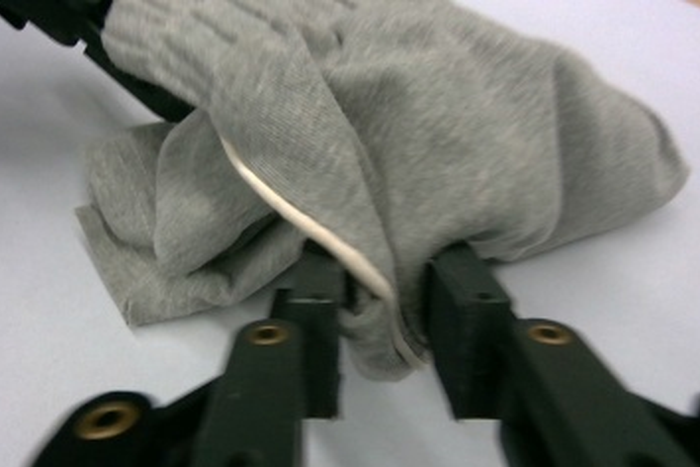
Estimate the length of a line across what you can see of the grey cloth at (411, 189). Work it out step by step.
Actual size ~ 23.8 cm
Opposite edges: (87, 189), (679, 189)
Apparent size = 679 - 87 = 592 px
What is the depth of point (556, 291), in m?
0.166
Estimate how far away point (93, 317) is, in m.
0.148
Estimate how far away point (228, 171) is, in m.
0.110
